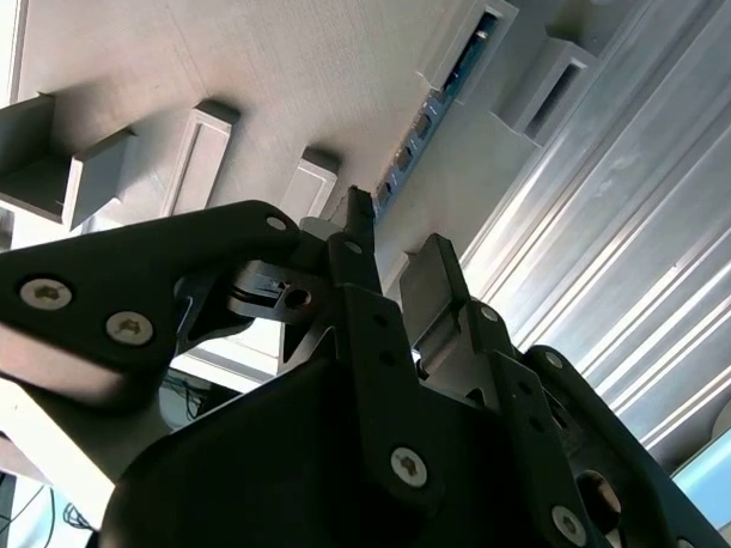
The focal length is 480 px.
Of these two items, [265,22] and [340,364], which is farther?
[265,22]

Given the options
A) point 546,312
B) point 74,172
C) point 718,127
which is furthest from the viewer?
point 546,312

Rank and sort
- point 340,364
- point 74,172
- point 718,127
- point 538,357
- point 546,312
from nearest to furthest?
point 340,364 → point 538,357 → point 74,172 → point 718,127 → point 546,312

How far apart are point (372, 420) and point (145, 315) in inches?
1.53

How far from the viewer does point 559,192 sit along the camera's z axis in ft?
0.725

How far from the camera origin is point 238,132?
0.202m

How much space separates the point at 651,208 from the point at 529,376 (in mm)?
168

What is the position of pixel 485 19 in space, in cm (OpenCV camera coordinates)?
(4.1, -8.7, 16.1)

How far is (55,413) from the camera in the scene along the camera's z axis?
0.066m

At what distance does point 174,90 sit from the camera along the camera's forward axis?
0.193 m

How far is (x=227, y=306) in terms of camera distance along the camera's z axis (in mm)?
111

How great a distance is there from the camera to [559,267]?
0.795 feet

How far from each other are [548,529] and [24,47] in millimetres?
238

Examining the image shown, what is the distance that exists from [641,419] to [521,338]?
0.109m

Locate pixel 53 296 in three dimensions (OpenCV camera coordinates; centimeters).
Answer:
(-4.6, 0.3, 6.9)

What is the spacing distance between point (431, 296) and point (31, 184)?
0.555 feet

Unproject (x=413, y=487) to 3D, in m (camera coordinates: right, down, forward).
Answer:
(0.006, 0.029, 0.064)

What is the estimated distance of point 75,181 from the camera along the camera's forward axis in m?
0.174

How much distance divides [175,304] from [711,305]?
279 millimetres

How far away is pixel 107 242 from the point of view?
3.27 inches

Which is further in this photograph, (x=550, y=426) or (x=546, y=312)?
(x=546, y=312)

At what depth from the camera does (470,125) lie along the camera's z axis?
201 millimetres

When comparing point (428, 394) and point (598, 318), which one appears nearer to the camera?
point (428, 394)
